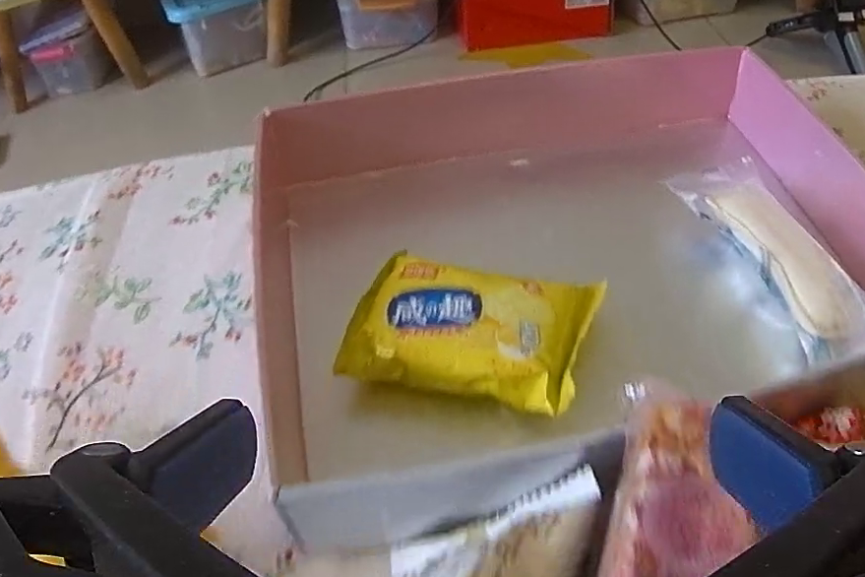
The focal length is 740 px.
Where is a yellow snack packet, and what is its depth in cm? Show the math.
Position in the image: (469, 333)
Endpoints: (355, 309), (578, 351)
Apparent span = √((578 − 355)² + (351 − 309)²) = 227 px
Actual span ≈ 8.1 cm
Depth = focal length × actual span ÷ apparent span = 740 × 8.1 ÷ 227 = 26.4 cm
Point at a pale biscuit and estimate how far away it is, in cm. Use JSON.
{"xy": [779, 264], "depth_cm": 27.6}
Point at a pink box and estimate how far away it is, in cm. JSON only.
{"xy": [514, 116], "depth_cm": 35.5}
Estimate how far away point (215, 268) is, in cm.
31.8
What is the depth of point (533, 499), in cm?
20.2
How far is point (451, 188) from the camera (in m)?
0.346
